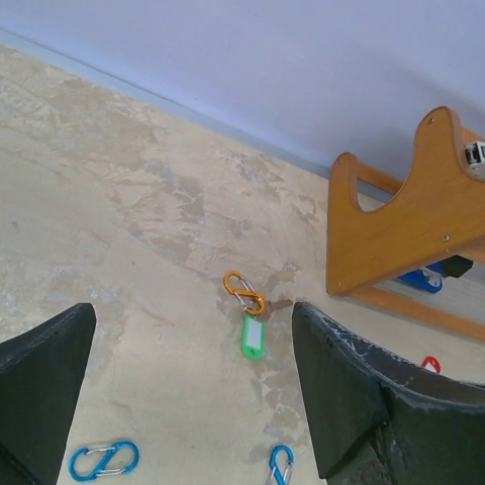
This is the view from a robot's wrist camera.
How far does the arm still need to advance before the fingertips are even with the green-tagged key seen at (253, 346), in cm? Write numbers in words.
ten centimetres
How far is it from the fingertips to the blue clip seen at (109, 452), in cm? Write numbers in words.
twenty-one centimetres
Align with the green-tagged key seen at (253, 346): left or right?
right
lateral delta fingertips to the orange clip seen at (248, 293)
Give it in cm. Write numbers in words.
right by four centimetres
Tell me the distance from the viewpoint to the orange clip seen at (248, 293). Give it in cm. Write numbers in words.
forty centimetres
